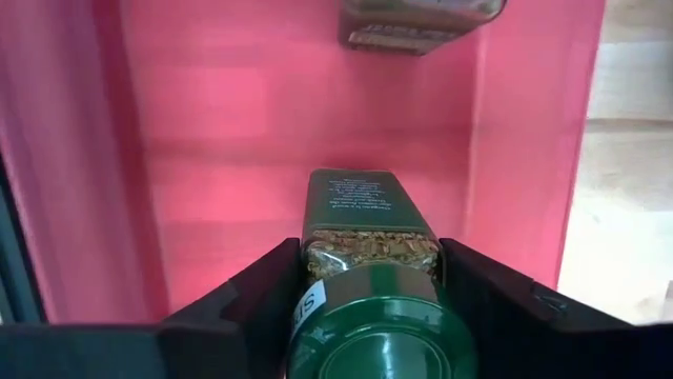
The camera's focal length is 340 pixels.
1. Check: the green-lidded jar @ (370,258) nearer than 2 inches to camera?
no
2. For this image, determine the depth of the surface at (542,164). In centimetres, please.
18.3 centimetres
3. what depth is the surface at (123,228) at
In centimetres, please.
16.2 centimetres
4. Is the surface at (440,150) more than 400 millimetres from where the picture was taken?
no
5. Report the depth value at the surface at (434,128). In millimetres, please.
174 millimetres
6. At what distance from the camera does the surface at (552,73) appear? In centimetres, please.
17.1 centimetres
